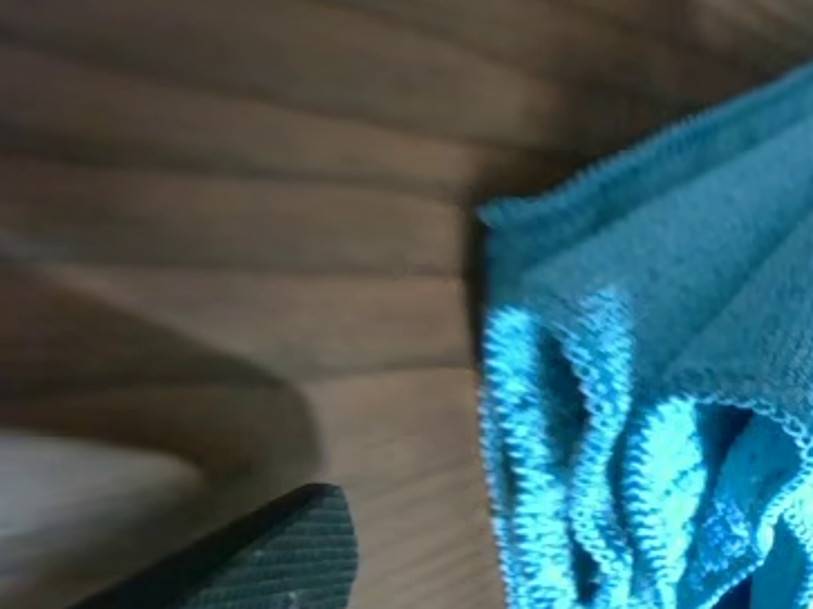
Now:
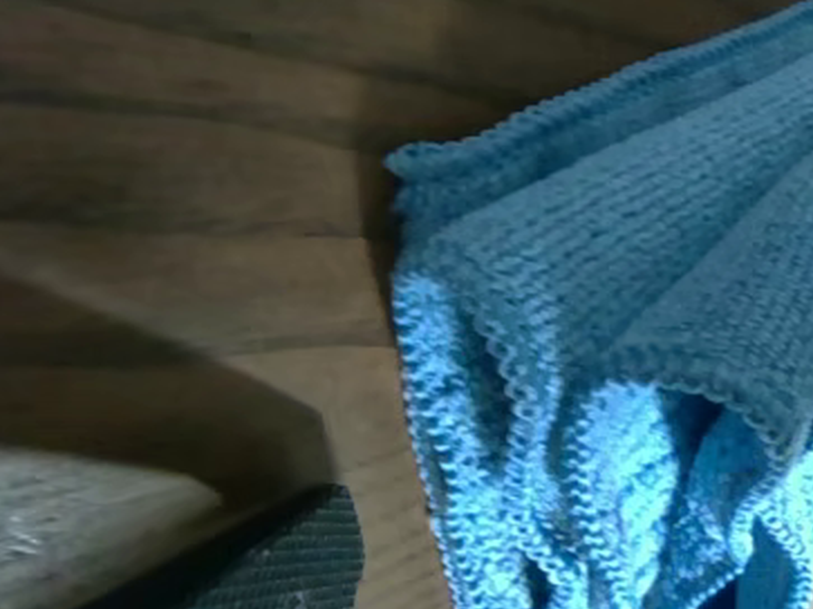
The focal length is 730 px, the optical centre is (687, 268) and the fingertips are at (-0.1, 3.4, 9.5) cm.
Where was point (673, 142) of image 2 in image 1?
[707, 195]
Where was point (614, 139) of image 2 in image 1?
[655, 193]
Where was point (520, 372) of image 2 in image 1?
[600, 391]
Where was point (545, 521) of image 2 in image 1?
[600, 518]
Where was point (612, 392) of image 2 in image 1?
[669, 407]
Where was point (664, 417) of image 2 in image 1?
[697, 430]
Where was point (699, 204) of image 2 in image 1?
[732, 250]
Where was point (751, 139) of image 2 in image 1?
[770, 193]
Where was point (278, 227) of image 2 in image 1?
[396, 270]
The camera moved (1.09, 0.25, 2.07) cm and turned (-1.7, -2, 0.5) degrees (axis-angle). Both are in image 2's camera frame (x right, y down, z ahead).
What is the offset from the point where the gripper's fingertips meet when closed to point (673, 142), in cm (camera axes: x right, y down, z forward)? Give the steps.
Match in image 1: (707, 195)
Lens distortion: small
Without the rotation = (707, 195) rotated by (1.7, 2, -0.5) degrees = (732, 173)
Disparity in x = 732 − 673 = 59 px
Pixels from centre = 732 − 687 = 45 px
Depth = (focal length × move right − pixels from centre × move ahead) ÷ disparity = (730 × 1.09 − 45 × 2.07) ÷ 59 = (795.7 − 93.15) ÷ 59 = 702.55 ÷ 59 = 11.9 cm
Right of the camera = (x − centre x) × depth ÷ focal length = (673 − 687) × 11.9 ÷ 730 = -0.2 cm
Down from the camera = (y − centre y) × depth ÷ focal length = (142 − 268) × 11.9 ÷ 730 = -2.1 cm
Offset = (right, down, depth) − fingertips = (-0.2, -2.1, 11.9) − (-0.1, 3.4, 9.5) = (-0.1, -5.5, 2.4) cm
If I closed now, would that point be between the fingertips? no
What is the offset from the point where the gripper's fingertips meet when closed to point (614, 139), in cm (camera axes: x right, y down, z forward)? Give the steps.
Match in image 1: (655, 193)
Lens distortion: small
Without the rotation = (655, 193) rotated by (1.7, 2, -0.5) degrees = (680, 171)
Disparity in x = 680 − 614 = 66 px
Pixels from centre = 680 − 687 = -7 px
Depth = (focal length × move right − pixels from centre × move ahead) ÷ disparity = (730 × 1.09 − (-7) × 2.07) ÷ 66 = (795.7 − (-14.49)) ÷ 66 = 810.19 ÷ 66 = 12.3 cm
Right of the camera = (x − centre x) × depth ÷ focal length = (614 − 687) × 12.3 ÷ 730 = -1.2 cm
Down from the camera = (y − centre y) × depth ÷ focal length = (139 − 268) × 12.3 ÷ 730 = -2.2 cm
Offset = (right, down, depth) − fingertips = (-1.2, -2.2, 12.3) − (-0.1, 3.4, 9.5) = (-1.1, -5.6, 2.8) cm
If I closed now, would that point be between the fingertips? no
